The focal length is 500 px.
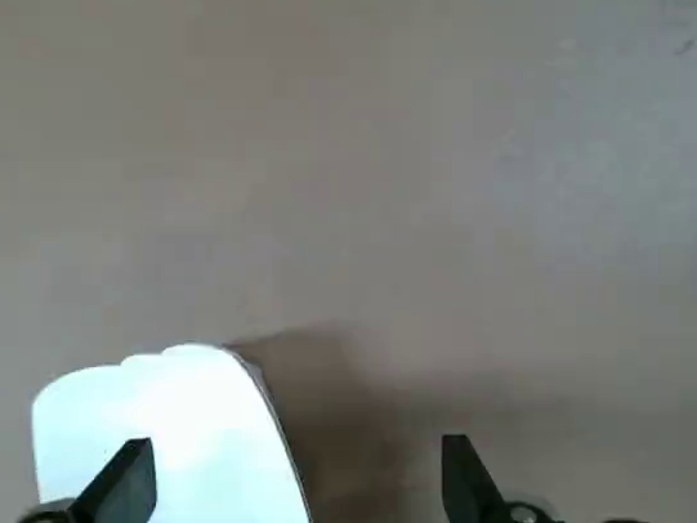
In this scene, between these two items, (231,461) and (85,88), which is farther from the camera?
(85,88)

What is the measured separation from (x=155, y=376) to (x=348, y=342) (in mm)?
74

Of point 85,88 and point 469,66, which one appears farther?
point 85,88

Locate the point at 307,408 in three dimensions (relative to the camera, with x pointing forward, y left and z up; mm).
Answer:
(204, 17, -61)

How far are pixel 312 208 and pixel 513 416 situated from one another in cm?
11.3

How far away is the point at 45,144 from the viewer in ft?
0.819

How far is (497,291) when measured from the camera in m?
0.189

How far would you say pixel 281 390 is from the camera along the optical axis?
20.7 centimetres

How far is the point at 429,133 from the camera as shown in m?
0.200

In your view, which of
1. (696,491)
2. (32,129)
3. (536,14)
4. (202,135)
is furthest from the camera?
(32,129)

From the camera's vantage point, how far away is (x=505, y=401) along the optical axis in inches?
7.27

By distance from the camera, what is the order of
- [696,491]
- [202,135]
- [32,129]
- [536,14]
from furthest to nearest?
1. [32,129]
2. [202,135]
3. [536,14]
4. [696,491]

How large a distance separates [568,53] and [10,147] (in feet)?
0.883

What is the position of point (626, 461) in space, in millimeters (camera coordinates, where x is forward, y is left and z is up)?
(173, -96, -69)

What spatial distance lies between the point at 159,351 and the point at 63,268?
0.225 feet

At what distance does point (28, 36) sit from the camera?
25.7 centimetres

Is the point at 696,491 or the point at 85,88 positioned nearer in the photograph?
the point at 696,491

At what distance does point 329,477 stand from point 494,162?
140 mm

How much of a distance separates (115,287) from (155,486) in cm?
12.1

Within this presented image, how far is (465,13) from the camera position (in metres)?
0.200

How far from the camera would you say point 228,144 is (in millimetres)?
223

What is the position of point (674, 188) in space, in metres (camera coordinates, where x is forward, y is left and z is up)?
(0.176, -0.113, 0.025)

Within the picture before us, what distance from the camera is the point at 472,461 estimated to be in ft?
0.397
